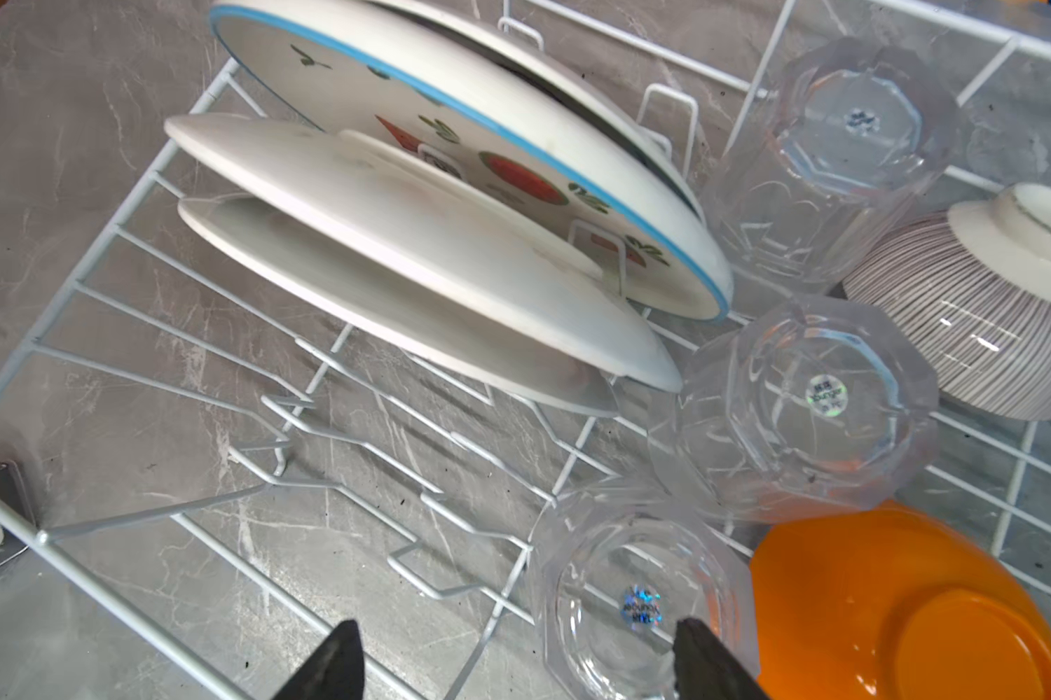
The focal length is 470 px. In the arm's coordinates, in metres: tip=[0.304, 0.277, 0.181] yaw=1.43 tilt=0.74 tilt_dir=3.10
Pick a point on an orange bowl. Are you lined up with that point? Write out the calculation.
Orange bowl: at (910, 660)
Where the gripper would land, going straight down: (528, 597)
Error right in the image ≈ 0.131 m
Error up in the image ≈ -0.024 m
Image right, in the arm's axes = (cos(yaw), sin(yaw)) = (cos(1.43), sin(1.43)) = (0.140, 0.990)
Image up, in the arm's axes = (-sin(yaw), cos(yaw)) = (-0.990, 0.140)
Move = error right * image right + error up * image up = 0.131 * (0.140, 0.990) + (-0.024) * (-0.990, 0.140) = (0.042, 0.126) m
Target = tip + move = (0.304, 0.277) + (0.042, 0.126) = (0.346, 0.403) m
Length of the move = sqrt(0.042^2 + 0.126^2) = 0.133 m
Lined up (within 0.02 m)? 0.133 >= 0.02, so no
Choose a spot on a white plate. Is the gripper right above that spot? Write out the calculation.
White plate: at (443, 94)
Where the gripper would land, going straight down: (528, 597)
Error right in the image ≈ -0.012 m
Error up in the image ≈ 0.105 m
Image right, in the arm's axes = (cos(yaw), sin(yaw)) = (cos(1.43), sin(1.43)) = (0.140, 0.990)
Image up, in the arm's axes = (-sin(yaw), cos(yaw)) = (-0.990, 0.140)
Move = error right * image right + error up * image up = -0.012 * (0.140, 0.990) + 0.105 * (-0.990, 0.140) = (-0.106, 0.003) m
Target = tip + move = (0.304, 0.277) + (-0.106, 0.003) = (0.198, 0.280) m
Length of the move = sqrt((-0.106)^2 + 0.003^2) = 0.106 m
Lined up (within 0.02 m)? 0.106 >= 0.02, so no
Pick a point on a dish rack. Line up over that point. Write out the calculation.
Dish rack: at (999, 444)
Where the gripper would land, going straight down: (528, 597)
Error right in the image ≈ 0.244 m
Error up in the image ≈ 0.054 m
Image right, in the arm's axes = (cos(yaw), sin(yaw)) = (cos(1.43), sin(1.43)) = (0.140, 0.990)
Image up, in the arm's axes = (-sin(yaw), cos(yaw)) = (-0.990, 0.140)
Move = error right * image right + error up * image up = 0.244 * (0.140, 0.990) + 0.054 * (-0.990, 0.140) = (-0.019, 0.249) m
Target = tip + move = (0.304, 0.277) + (-0.019, 0.249) = (0.285, 0.526) m
Length of the move = sqrt((-0.019)^2 + 0.249^2) = 0.250 m
Lined up to begin with (within 0.02 m)? 0.250 >= 0.02, so no
